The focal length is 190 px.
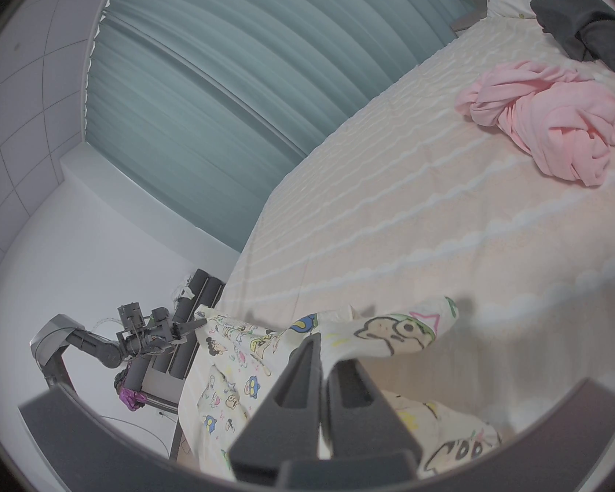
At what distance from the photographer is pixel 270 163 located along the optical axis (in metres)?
1.390

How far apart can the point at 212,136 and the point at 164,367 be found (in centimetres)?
215.9

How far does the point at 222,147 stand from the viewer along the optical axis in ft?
4.395

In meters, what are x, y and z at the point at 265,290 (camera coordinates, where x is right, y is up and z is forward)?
(-0.106, -0.112, 0.474)

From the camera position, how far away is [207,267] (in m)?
2.107

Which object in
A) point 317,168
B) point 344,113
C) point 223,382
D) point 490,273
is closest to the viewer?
point 490,273

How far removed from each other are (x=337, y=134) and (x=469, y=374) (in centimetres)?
97.5

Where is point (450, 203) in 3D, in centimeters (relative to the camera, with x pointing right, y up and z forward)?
(16.6, 4.8, 18.4)

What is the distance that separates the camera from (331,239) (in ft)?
1.176

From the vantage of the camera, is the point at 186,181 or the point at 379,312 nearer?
the point at 379,312

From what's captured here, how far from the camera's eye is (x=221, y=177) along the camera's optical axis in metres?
1.568

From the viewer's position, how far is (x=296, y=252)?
0.450 meters

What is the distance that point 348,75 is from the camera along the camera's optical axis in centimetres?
82.8

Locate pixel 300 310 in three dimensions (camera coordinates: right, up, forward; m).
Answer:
(-0.012, -0.108, 0.310)

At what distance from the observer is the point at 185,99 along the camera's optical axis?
104.4cm

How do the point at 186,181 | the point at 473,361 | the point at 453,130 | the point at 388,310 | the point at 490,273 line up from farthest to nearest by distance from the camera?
1. the point at 186,181
2. the point at 453,130
3. the point at 388,310
4. the point at 490,273
5. the point at 473,361

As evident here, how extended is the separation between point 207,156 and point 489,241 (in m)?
1.813

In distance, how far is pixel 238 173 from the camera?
1.516 m

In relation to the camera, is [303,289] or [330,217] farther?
[330,217]

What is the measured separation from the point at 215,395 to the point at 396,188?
1.777 feet

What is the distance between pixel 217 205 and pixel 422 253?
2012 mm

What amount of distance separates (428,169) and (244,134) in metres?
1.378

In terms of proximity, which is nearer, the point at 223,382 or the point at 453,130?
the point at 453,130
